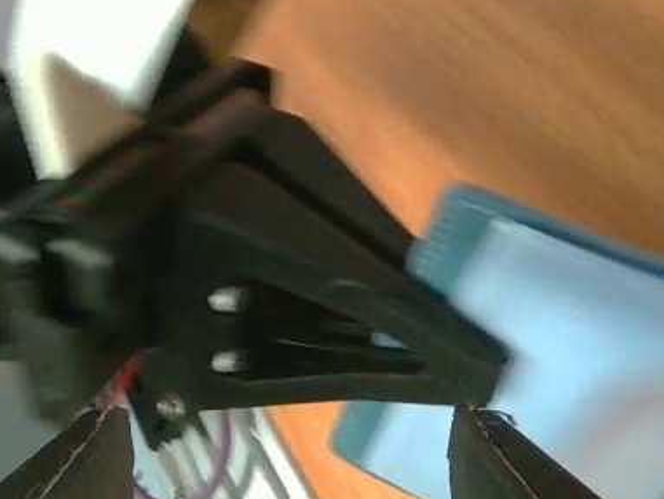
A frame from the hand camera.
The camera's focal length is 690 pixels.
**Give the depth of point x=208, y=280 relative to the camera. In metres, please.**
0.151

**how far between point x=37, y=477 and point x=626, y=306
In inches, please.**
4.3

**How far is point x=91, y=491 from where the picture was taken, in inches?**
3.3

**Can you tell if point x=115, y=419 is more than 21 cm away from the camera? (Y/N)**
N.

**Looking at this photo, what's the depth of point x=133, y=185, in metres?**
0.143

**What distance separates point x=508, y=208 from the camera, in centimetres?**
13.7

